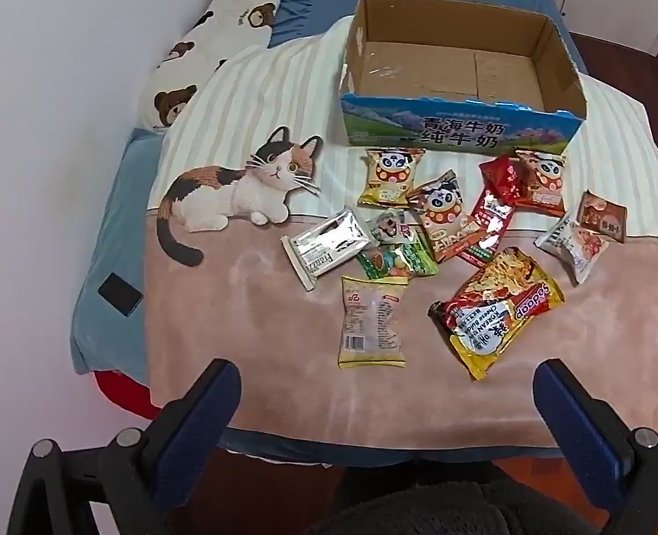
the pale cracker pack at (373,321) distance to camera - 46.7 cm
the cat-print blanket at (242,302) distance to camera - 48.9 cm
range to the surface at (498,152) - 49.0 cm
